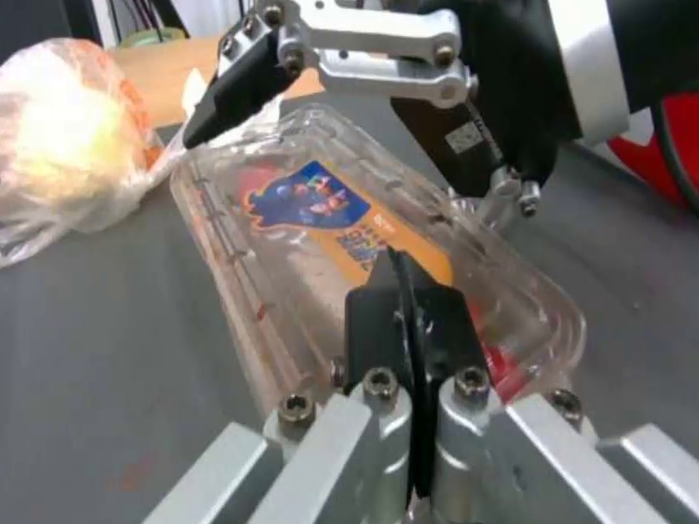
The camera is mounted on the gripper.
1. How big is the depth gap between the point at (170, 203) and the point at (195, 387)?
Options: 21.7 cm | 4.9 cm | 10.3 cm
10.3 cm
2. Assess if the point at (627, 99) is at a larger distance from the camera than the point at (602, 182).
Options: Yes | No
No
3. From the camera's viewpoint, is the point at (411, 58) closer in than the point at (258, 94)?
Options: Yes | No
Yes
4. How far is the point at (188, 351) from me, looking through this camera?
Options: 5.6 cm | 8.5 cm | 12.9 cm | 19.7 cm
19.7 cm
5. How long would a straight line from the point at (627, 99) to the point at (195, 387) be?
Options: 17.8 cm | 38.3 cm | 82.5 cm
17.8 cm
